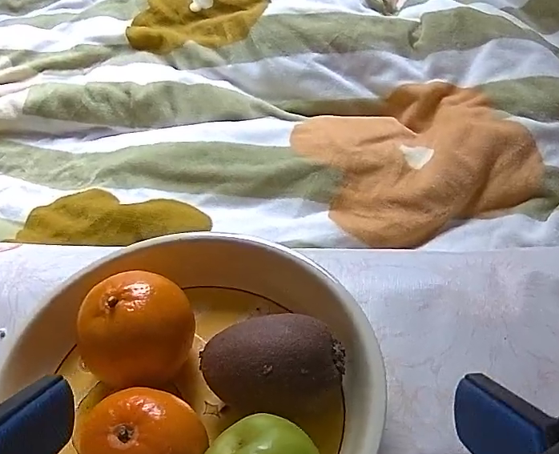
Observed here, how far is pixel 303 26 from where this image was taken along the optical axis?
77.6 centimetres

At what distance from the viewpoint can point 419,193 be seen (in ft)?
1.974

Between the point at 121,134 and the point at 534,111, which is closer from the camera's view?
the point at 534,111

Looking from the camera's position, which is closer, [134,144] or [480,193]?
[480,193]

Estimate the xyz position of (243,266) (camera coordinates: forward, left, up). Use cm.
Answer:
(32.3, 1.9, -2.1)

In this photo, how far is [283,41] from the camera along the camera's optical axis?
2.559ft

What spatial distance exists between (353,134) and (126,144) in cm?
29.2

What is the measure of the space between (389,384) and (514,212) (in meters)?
0.364

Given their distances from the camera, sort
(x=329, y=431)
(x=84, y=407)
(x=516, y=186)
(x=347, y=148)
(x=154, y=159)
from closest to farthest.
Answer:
(x=329, y=431) → (x=84, y=407) → (x=516, y=186) → (x=347, y=148) → (x=154, y=159)

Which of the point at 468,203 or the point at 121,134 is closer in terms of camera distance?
the point at 468,203

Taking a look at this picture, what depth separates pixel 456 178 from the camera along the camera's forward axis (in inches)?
23.89

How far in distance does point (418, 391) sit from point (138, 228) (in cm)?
43.1

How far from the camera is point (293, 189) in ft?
2.083

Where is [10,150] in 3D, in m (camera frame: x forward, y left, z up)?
(0.803, 0.389, 0.114)

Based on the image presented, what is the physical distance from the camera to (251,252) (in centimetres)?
31.8

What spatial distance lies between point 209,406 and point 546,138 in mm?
506

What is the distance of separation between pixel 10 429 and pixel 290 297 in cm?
22.2

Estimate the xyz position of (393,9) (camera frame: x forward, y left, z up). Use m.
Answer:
(0.878, -0.179, 0.340)

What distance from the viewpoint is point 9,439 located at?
9.5 centimetres

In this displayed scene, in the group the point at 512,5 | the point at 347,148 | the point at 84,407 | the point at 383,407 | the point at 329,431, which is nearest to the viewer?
the point at 383,407

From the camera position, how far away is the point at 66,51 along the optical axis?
3.006 ft

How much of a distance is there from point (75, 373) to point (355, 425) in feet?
0.513

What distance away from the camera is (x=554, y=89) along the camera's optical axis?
25.50 inches
